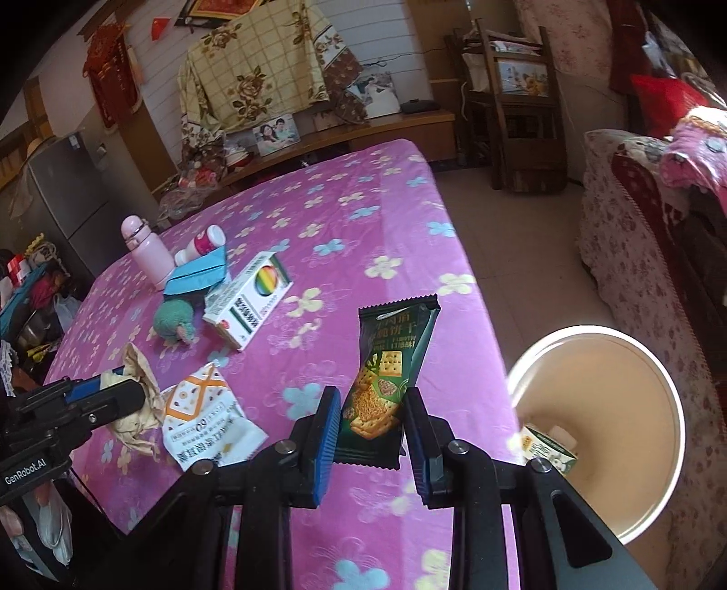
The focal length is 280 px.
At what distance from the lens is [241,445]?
18.5 centimetres

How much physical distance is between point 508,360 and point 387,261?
1.676 feet

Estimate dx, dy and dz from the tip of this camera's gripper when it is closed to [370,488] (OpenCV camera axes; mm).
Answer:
(0, 73, 30)

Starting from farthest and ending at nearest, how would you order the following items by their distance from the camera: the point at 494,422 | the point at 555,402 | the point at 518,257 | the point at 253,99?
the point at 253,99 > the point at 518,257 > the point at 555,402 > the point at 494,422

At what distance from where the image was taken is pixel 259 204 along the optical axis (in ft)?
1.910

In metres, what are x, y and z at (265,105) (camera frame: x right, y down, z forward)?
(-0.577, -1.208, 1.139)

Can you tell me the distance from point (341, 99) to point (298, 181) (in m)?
0.916

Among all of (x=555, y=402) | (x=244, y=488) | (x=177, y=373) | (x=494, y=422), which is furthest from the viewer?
(x=555, y=402)

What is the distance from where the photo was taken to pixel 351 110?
1171 mm

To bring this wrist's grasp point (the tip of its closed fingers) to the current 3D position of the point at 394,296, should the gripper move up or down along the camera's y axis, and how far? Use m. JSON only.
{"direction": "up", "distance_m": 0.059}

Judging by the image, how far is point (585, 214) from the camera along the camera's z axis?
2.074 feet

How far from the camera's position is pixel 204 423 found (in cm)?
20.5

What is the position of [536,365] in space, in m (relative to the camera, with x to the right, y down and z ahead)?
(0.198, 0.053, 0.283)

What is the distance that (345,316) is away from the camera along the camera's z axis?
0.872ft

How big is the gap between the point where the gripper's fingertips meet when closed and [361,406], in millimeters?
13

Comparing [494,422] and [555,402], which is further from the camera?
[555,402]

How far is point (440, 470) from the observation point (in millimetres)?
72

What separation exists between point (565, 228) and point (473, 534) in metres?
1.242

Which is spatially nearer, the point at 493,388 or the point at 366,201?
the point at 493,388

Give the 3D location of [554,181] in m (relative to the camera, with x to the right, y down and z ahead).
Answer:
(0.914, -0.685, 1.022)

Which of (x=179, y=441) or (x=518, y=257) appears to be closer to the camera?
(x=179, y=441)

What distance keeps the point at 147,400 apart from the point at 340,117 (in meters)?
1.524

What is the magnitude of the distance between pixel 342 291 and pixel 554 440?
420mm

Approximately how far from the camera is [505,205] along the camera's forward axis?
1092 mm

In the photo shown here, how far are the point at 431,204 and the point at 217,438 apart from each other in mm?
383

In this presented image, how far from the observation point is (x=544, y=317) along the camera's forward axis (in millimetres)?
688

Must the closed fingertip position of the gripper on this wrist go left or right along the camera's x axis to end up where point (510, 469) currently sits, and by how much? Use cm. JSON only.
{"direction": "right", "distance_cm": 4.3}
